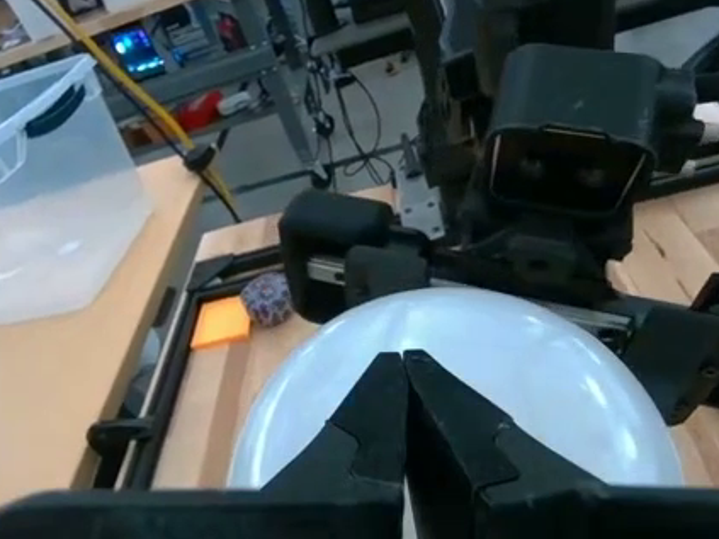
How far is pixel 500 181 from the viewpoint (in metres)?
0.189

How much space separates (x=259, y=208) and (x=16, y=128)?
1896mm

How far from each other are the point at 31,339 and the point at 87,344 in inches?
4.44

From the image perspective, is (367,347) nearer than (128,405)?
Yes

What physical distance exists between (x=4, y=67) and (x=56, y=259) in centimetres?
186.8

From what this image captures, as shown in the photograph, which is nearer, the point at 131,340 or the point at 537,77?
the point at 537,77

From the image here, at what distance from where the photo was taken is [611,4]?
0.650 ft

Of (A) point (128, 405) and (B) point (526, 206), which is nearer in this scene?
(B) point (526, 206)

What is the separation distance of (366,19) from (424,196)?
43.3cm

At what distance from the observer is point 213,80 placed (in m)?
2.237

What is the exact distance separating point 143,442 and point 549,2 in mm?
535

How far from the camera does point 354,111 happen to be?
111.52 inches

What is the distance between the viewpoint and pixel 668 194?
0.629 m

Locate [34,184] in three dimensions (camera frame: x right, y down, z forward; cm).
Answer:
(-41.3, -10.8, 69.7)

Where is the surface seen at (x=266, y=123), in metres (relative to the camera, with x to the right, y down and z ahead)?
(-0.452, -0.705, 2.675)

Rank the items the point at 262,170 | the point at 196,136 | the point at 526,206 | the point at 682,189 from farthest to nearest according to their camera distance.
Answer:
the point at 262,170, the point at 196,136, the point at 682,189, the point at 526,206

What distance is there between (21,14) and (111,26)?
297 mm

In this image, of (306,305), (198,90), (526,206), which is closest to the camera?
(526,206)

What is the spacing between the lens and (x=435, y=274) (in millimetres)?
202

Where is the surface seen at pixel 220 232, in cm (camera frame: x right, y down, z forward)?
(-21.5, -5.7, 85.2)

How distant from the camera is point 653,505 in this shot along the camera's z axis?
0.035 meters

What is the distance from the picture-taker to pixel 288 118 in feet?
7.847

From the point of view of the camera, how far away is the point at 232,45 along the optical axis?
2.373 m
